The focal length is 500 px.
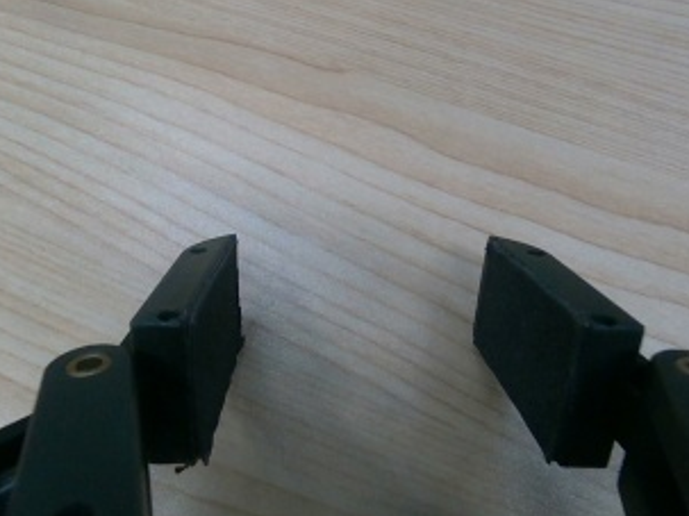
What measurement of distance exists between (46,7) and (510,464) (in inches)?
7.62

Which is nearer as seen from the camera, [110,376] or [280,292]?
[110,376]

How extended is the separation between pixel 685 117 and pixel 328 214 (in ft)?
0.355

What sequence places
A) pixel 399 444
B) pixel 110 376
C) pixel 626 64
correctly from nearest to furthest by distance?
pixel 110 376 → pixel 399 444 → pixel 626 64

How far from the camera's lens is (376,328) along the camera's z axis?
110 millimetres

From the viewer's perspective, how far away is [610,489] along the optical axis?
3.72 inches

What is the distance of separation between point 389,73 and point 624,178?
0.233ft

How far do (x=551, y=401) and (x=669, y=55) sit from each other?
14.0cm

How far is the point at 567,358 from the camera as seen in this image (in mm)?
71

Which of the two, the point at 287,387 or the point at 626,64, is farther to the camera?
the point at 626,64

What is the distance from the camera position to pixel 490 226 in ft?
0.410

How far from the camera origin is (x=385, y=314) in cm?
11.1

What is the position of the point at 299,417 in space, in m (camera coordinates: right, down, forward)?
(-0.009, 0.032, 0.099)

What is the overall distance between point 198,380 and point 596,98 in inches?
5.53

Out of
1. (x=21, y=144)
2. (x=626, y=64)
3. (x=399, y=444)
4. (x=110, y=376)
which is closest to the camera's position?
(x=110, y=376)

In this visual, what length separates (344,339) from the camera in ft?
0.354

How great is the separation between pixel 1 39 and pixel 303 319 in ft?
0.455

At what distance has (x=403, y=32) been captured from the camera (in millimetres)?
161

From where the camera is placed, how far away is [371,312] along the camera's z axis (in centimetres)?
11.2

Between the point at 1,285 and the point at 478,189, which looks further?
the point at 478,189

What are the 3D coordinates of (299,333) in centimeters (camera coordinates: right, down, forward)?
(-1.0, 1.6, 10.8)

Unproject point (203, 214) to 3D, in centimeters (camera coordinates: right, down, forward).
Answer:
(-3.6, -1.1, 12.2)

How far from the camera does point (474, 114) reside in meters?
0.144
